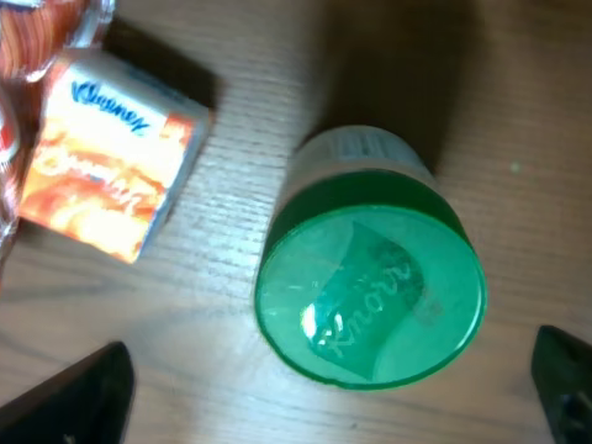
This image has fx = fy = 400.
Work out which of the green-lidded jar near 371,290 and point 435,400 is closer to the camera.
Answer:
The green-lidded jar near 371,290 is nearer the lens.
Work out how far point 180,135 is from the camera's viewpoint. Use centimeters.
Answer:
15.4 centimeters or so.
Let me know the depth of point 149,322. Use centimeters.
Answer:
Maybe 23.6 centimeters.
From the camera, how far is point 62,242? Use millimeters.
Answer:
Point 62,242 sits about 215 millimeters away.
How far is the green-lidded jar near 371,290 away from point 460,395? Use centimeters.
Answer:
Best guess: 19.7 centimeters.
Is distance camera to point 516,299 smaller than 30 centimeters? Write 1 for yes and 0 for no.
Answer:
1
